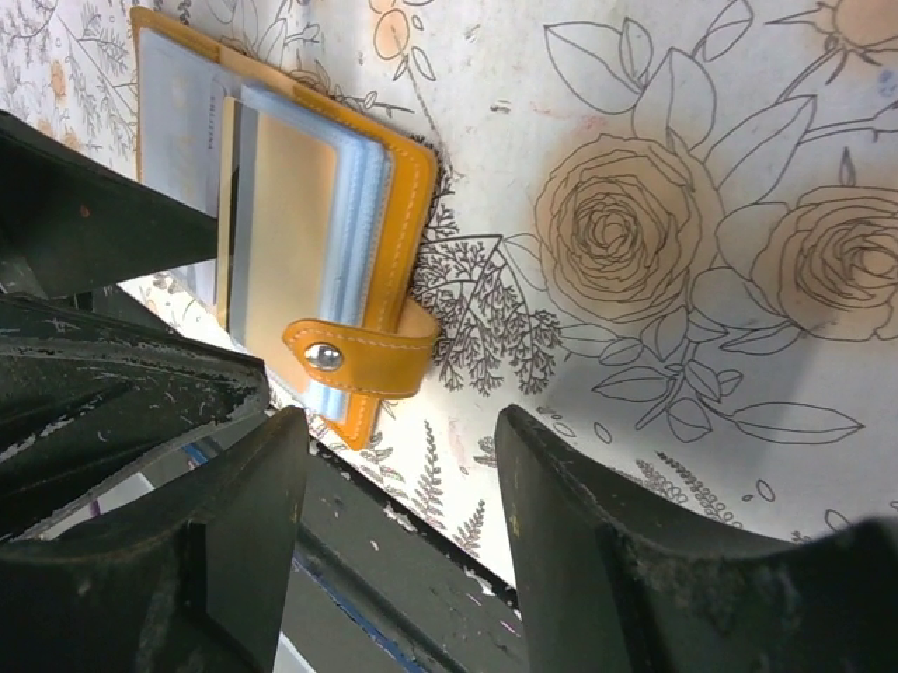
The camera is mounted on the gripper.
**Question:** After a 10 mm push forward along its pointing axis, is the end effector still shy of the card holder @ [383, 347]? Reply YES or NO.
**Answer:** YES.

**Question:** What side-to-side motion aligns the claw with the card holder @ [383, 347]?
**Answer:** Left by 5 mm.

